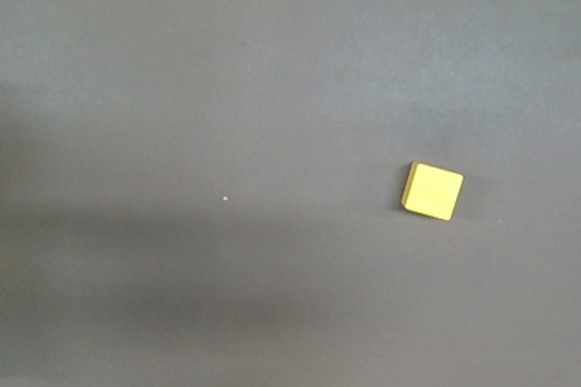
What does the yellow block measure across? 0.058 m.
Camera distance of the yellow block? 0.573 m.
